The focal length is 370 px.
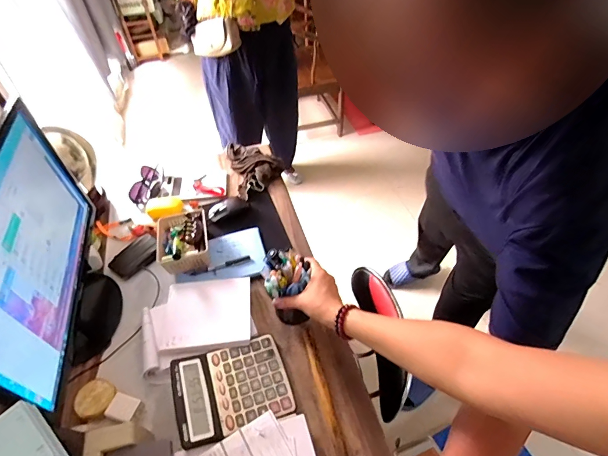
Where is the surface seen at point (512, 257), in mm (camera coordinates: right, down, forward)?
(261, 37, 468)

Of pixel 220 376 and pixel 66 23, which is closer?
pixel 220 376

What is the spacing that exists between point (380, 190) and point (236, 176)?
134.0 centimetres

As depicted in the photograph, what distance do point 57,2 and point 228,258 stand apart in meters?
2.016

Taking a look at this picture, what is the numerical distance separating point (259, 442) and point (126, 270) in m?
0.511

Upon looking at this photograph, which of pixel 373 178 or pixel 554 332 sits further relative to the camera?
pixel 373 178

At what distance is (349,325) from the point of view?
56.6 cm

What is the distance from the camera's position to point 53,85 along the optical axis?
216.6cm

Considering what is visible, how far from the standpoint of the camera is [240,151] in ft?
3.796

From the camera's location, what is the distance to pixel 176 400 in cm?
64.9

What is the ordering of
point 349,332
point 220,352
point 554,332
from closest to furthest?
point 554,332 → point 349,332 → point 220,352

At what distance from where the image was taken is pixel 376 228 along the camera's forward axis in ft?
6.238

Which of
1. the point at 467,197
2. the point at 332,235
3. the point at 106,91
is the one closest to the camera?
the point at 467,197

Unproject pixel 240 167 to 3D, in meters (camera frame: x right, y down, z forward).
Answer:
(-0.193, -0.184, 1.134)

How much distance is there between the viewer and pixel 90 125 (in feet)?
8.072

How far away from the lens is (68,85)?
2.233 meters

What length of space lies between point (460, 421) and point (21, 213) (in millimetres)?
761

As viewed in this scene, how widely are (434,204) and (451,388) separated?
76.2 centimetres

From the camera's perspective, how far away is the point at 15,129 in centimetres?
67.0

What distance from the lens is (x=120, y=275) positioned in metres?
0.884

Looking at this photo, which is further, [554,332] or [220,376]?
[220,376]

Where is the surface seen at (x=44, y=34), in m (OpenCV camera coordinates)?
(-1.401, -1.046, 2.019)

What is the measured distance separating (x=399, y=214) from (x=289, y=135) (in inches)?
32.11
